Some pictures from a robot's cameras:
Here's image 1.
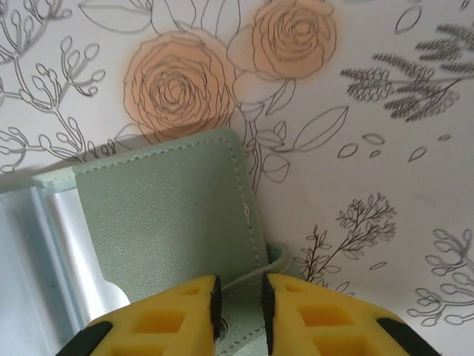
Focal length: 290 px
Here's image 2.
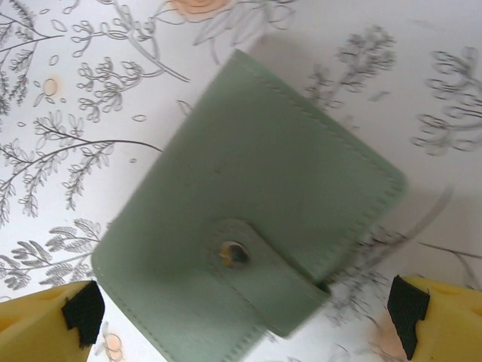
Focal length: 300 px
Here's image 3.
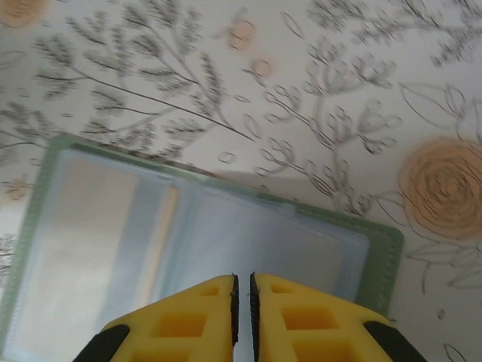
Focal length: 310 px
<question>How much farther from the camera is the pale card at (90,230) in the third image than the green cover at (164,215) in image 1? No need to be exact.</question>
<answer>44 mm</answer>
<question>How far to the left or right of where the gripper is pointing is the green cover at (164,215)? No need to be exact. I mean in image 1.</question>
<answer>left: 26 mm</answer>
